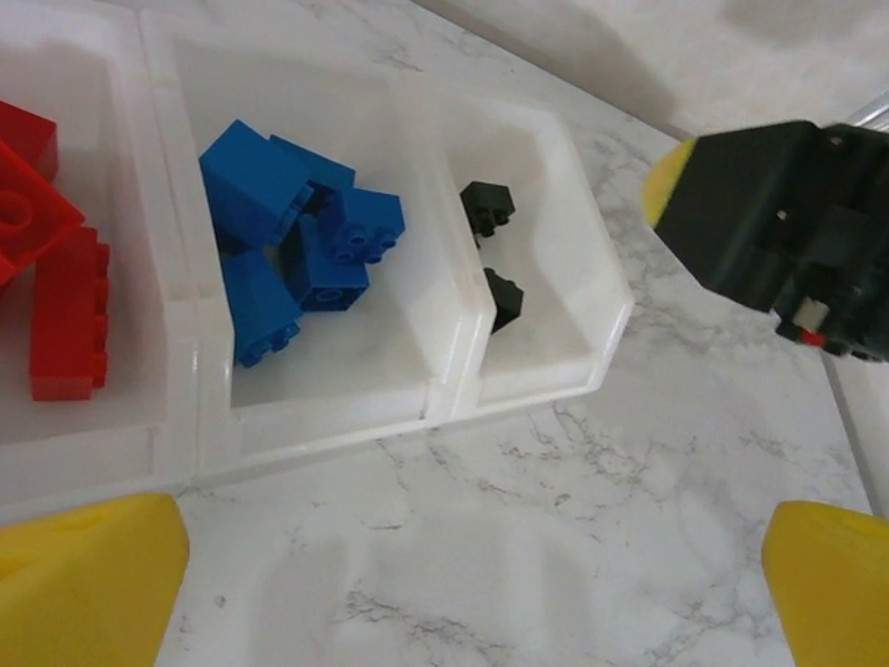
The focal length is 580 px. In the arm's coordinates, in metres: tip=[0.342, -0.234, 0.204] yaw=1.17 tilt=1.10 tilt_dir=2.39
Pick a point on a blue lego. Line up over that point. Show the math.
Blue lego: pixel (262, 307)
Spot straight below the gripper: (213, 592)
Offset right in the picture ≈ -0.011 m (measured in the arm's xy plane; from this camera angle, the point appears right of the landing spot)
Offset up in the picture ≈ 0.116 m
Picture right, in the arm's axes = (cos(yaw), sin(yaw)) = (cos(1.17), sin(1.17)) = (0.390, 0.921)
Picture up, in the arm's axes = (-sin(yaw), cos(yaw)) = (-0.921, 0.390)
Move = offset right * picture right + offset up * picture up = -0.011 * (0.390, 0.921) + 0.116 * (-0.921, 0.390) = (-0.111, 0.035) m
Goal = tip + move = (0.342, -0.234) + (-0.111, 0.035) = (0.231, -0.199) m
Distance to move = sqrt((-0.111)^2 + 0.035^2) = 0.116 m
Already lined up (within 0.02 m)? 0.116 >= 0.02, so no
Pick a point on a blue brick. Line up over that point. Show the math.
Blue brick: pixel (259, 190)
Spot straight below the gripper: (213, 592)
Offset right in the picture ≈ -0.029 m (measured in the arm's xy plane; from this camera angle, the point appears right of the landing spot)
Offset up in the picture ≈ 0.152 m
Picture right, in the arm's axes = (cos(yaw), sin(yaw)) = (cos(1.17), sin(1.17)) = (0.390, 0.921)
Picture up, in the arm's axes = (-sin(yaw), cos(yaw)) = (-0.921, 0.390)
Move = offset right * picture right + offset up * picture up = -0.029 * (0.390, 0.921) + 0.152 * (-0.921, 0.390) = (-0.151, 0.033) m
Goal = tip + move = (0.342, -0.234) + (-0.151, 0.033) = (0.191, -0.201) m
Distance to move = sqrt((-0.151)^2 + 0.033^2) = 0.155 m
Already lined up (within 0.02 m)? 0.155 >= 0.02, so no
